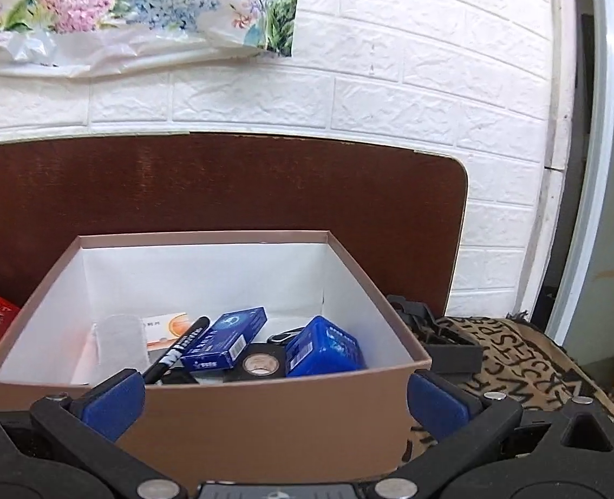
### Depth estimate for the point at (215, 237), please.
Maybe 0.456 meters.

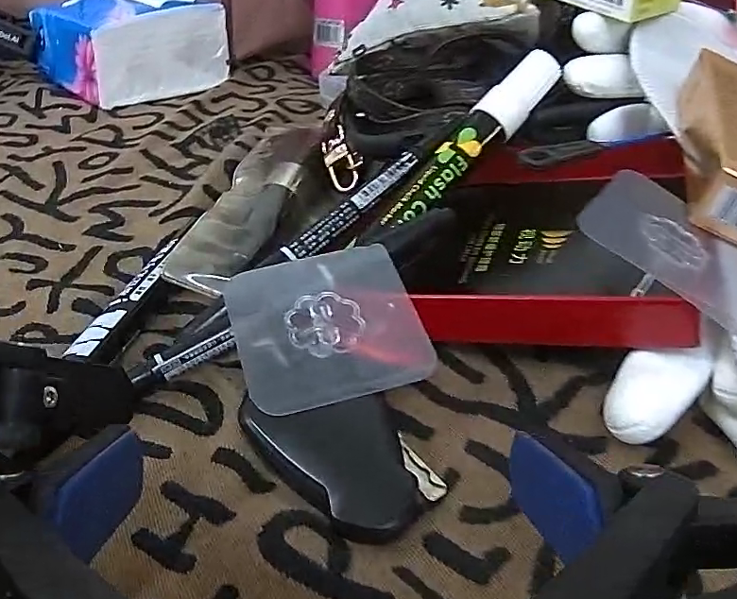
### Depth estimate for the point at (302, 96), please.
Maybe 0.439 meters.

